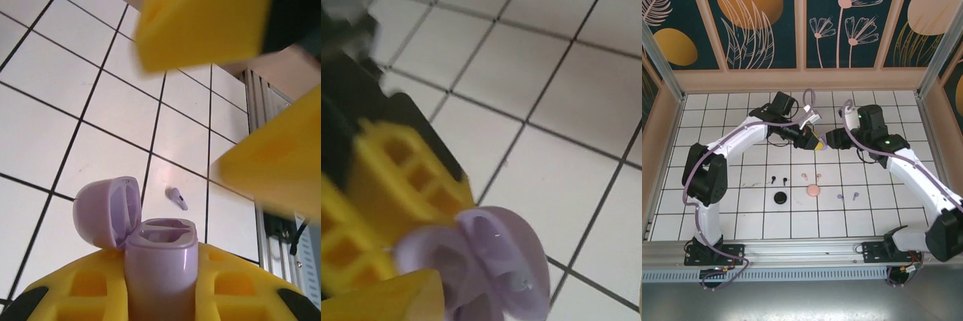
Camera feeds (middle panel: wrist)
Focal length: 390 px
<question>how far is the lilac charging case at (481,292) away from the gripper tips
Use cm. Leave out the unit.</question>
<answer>4.1</answer>
